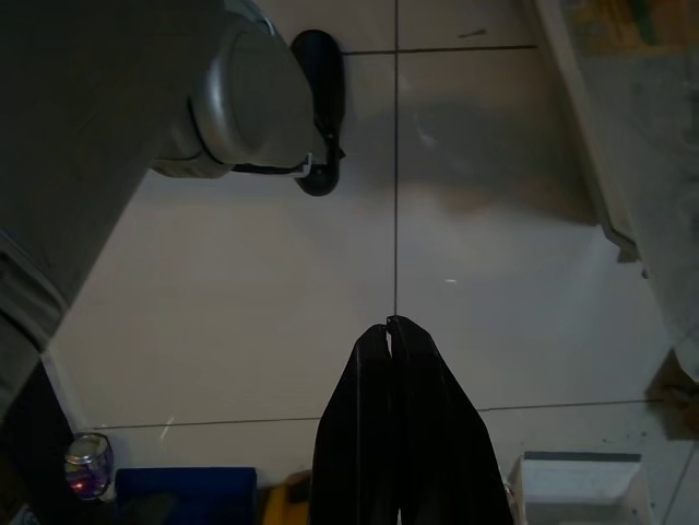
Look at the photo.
- closest to cam between point (118, 474) and point (609, 224)?
- Of point (118, 474) and point (609, 224), the camera is closer to point (609, 224).
- If I'm looking through this camera, how far away is point (375, 345)?
- The distance between the lens and point (375, 345) is 9.1cm.
- Work out how far point (239, 105) is from the camera's viewpoint.
- The camera depth at point (239, 105) is 23.8cm.
- how far between point (609, 224) and point (375, 345)
- The Euclidean distance from point (609, 224) to point (375, 345) measures 54.8cm.
- How far away does point (437, 203) sit from the point where this was shot?
- In camera coordinates, point (437, 203) has a depth of 58.4cm.
